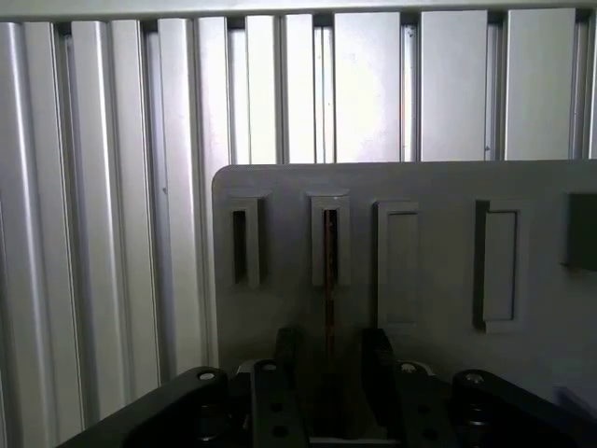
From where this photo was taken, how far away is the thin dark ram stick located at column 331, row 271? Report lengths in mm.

About 159 mm.

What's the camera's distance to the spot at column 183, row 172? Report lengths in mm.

About 172 mm.

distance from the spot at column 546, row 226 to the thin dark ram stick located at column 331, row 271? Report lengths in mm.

About 99 mm.

